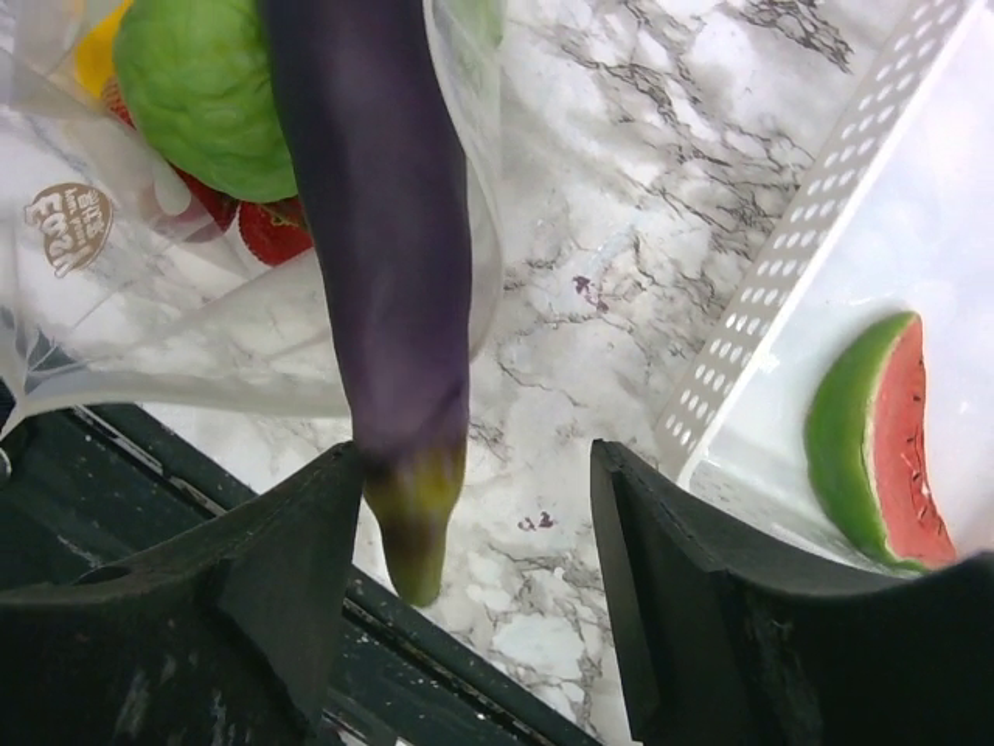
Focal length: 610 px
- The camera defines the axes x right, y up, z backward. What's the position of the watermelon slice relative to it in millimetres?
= (178, -25, -297)
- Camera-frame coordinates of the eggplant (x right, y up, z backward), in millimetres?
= (-30, 54, -149)
